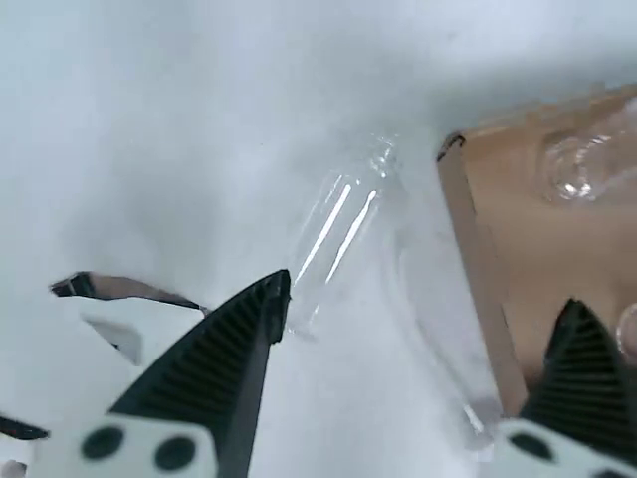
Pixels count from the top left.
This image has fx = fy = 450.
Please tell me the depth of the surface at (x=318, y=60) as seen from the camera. 275 mm.
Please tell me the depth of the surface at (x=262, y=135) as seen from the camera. 273 mm.
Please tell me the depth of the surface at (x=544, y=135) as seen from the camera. 250 mm.
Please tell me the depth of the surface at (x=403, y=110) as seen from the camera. 268 mm.
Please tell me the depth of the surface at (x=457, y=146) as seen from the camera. 219 mm.
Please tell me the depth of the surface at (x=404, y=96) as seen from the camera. 268 mm.
